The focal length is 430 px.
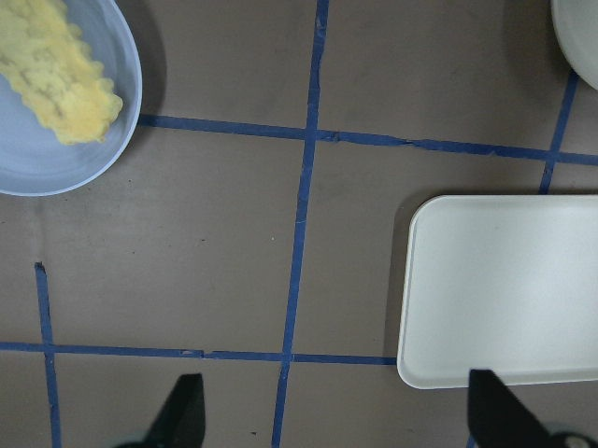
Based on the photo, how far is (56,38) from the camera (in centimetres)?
31.8

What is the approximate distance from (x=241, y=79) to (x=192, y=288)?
0.21 m

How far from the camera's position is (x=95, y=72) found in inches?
13.15

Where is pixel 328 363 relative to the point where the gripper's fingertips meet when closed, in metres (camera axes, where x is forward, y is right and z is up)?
(0.316, 0.019, -0.094)

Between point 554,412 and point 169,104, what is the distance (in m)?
0.56

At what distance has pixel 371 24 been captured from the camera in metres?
0.37

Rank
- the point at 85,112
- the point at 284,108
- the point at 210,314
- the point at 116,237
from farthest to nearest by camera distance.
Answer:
the point at 210,314
the point at 116,237
the point at 284,108
the point at 85,112

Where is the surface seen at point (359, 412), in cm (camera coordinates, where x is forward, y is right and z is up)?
(50.1, 6.8, -21.6)

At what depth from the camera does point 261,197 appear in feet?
1.35

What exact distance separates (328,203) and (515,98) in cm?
19.7

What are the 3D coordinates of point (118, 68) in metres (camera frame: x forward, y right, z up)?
(0.366, -0.154, 0.133)

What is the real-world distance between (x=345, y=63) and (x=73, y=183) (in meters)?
0.26

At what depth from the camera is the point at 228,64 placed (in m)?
0.37

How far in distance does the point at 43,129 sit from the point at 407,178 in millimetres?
333

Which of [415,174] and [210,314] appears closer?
[415,174]

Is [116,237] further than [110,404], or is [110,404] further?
[110,404]

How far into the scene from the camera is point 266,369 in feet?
1.55

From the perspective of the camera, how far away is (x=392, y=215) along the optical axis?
427mm

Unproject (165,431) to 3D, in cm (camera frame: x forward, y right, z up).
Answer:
(11.1, -3.4, -5.3)

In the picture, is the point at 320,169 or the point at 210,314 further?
the point at 210,314

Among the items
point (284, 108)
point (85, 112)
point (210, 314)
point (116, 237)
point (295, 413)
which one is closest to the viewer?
point (85, 112)

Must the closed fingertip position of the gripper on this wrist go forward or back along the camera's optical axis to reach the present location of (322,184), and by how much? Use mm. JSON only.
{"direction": "forward", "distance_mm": 252}

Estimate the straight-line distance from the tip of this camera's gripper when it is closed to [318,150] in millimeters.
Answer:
272

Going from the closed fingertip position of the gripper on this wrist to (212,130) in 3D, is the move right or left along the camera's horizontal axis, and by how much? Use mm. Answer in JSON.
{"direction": "left", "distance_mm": 91}

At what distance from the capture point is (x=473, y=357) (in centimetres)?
48.5

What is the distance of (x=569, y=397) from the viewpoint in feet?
1.70

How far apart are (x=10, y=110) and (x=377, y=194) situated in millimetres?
335
